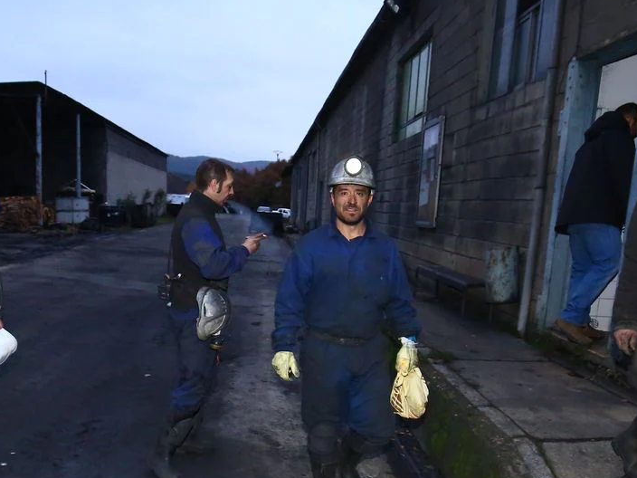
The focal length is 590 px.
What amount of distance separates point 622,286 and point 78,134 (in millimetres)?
25383

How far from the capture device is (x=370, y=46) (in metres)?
15.7

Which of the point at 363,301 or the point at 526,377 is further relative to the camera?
the point at 526,377

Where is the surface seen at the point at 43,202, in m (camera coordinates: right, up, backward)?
(-11.81, 1.52, -26.39)

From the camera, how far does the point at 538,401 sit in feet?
13.3

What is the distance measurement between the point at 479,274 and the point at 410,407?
499 centimetres

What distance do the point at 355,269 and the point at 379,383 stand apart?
599mm

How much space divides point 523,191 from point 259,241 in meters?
4.03

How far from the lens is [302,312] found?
10.0ft

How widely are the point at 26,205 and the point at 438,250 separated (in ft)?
62.5

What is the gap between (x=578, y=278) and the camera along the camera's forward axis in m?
5.17

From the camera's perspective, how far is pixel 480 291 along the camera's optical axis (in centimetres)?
750

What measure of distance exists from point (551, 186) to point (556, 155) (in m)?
0.31

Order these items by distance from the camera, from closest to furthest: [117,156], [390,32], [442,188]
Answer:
[442,188], [390,32], [117,156]

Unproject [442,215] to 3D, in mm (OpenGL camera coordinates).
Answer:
(1974, 367, -9213)

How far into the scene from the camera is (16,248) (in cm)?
1586

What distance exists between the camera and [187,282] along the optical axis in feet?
11.2

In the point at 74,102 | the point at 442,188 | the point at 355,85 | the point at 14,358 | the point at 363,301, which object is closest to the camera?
the point at 363,301

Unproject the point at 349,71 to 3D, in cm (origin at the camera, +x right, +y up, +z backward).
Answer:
(100, 507, -1835)

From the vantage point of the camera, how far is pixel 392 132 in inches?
527

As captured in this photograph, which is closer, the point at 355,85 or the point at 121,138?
the point at 355,85

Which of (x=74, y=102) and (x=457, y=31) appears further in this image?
(x=74, y=102)

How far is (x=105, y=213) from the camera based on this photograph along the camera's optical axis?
26957 millimetres
